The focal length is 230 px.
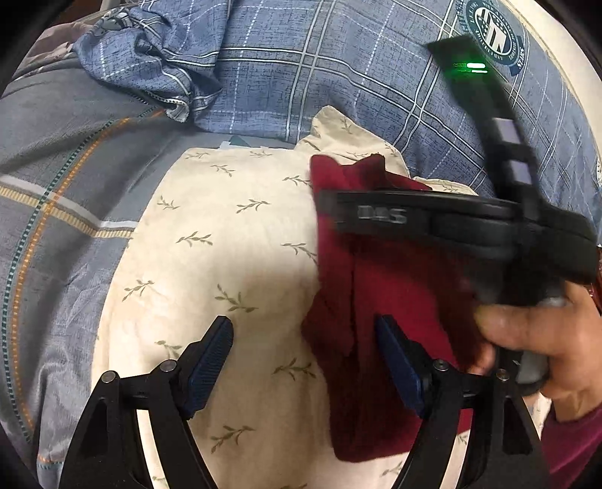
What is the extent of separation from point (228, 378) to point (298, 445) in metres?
0.051

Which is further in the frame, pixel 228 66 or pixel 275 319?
pixel 228 66

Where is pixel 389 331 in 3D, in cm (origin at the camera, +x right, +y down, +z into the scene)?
(3.9, 3.5, 9.7)

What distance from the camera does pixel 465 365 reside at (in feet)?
0.341

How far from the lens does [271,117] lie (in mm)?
248

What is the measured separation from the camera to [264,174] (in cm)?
18.8

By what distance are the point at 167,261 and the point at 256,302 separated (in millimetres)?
63

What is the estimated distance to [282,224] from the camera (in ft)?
0.529

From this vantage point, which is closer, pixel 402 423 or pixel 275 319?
pixel 402 423

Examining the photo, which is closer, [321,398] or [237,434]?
[237,434]

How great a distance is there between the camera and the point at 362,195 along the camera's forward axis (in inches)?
3.77

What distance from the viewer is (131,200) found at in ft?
0.507

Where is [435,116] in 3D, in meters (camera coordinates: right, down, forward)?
(0.168, -0.178, 0.222)

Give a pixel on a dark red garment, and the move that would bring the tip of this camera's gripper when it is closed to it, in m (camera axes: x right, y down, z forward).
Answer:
(379, 300), offset (0.045, -0.009, -0.001)

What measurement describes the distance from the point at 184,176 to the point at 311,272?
5.43 inches

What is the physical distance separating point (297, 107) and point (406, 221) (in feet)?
0.744

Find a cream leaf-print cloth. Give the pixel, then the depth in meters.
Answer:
[225, 240], 0.144 meters

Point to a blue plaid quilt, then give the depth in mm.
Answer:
[338,75], 200 mm

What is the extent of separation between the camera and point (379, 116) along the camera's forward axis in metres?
0.231

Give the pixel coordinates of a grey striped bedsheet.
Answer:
(67,181)

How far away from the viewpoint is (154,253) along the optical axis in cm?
13.0
